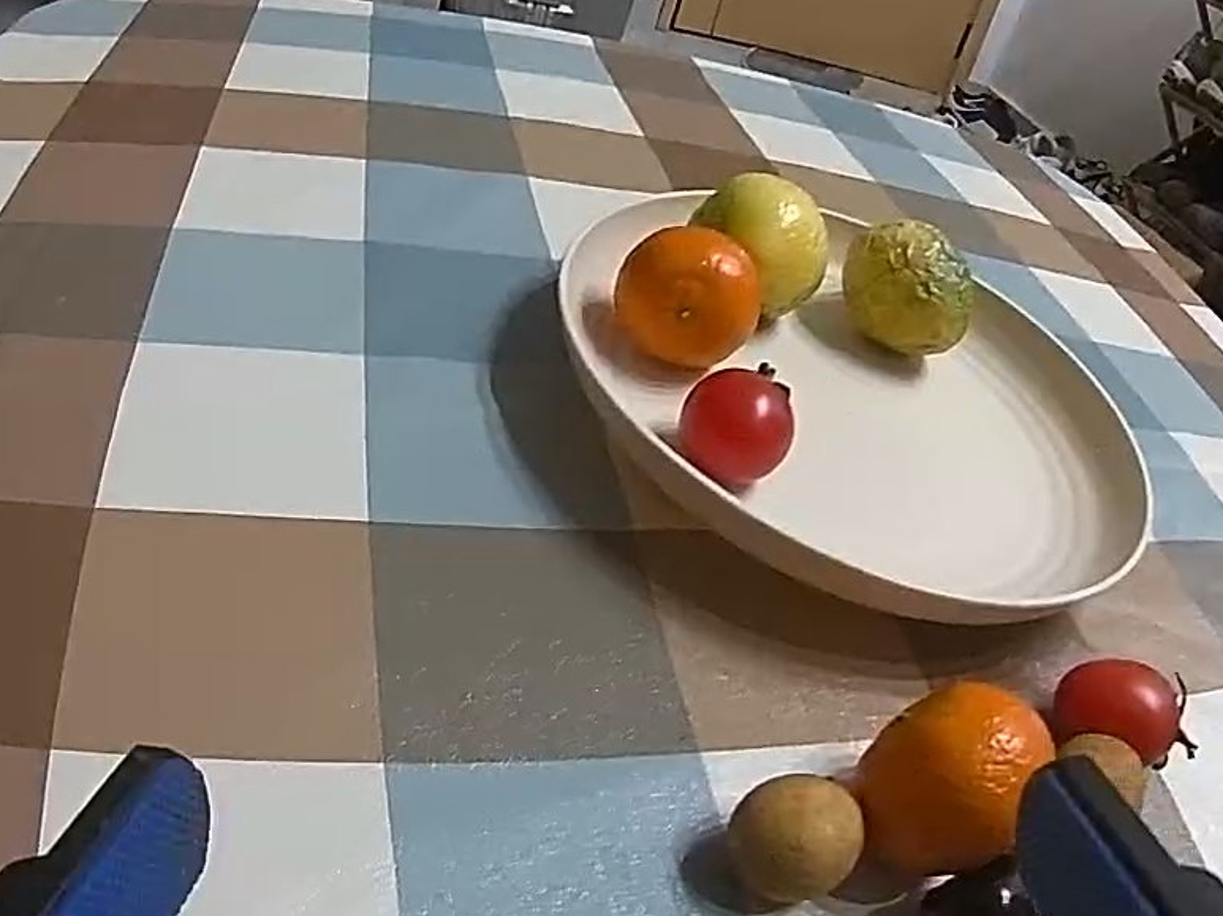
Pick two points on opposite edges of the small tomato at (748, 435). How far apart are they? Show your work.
True size ≈ 3.0 cm
Endpoints: (696, 382), (778, 465)
Apparent size = √((778 − 696)² + (465 − 382)²) = 117 px
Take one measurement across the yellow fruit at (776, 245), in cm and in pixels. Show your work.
True size ≈ 4.7 cm
Endpoints: (735, 176), (808, 298)
Apparent size = √((808 − 735)² + (298 − 176)²) = 142 px
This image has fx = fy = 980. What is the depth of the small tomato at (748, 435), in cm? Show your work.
Depth = focal length × true size ÷ apparent size = 980 × 3.0 ÷ 117 = 25.1 cm
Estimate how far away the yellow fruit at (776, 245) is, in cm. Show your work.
Depth = focal length × true size ÷ apparent size = 980 × 4.7 ÷ 142 = 32.4 cm
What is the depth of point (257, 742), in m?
0.174
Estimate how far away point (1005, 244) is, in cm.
48.0
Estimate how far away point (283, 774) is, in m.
0.171
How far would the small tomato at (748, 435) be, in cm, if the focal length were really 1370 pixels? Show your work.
Depth = focal length × true size ÷ apparent size = 1370 × 3.0 ÷ 117 = 35.1 cm
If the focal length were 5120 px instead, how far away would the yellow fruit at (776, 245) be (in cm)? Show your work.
Depth = focal length × true size ÷ apparent size = 5120 × 4.7 ÷ 142 = 169.5 cm
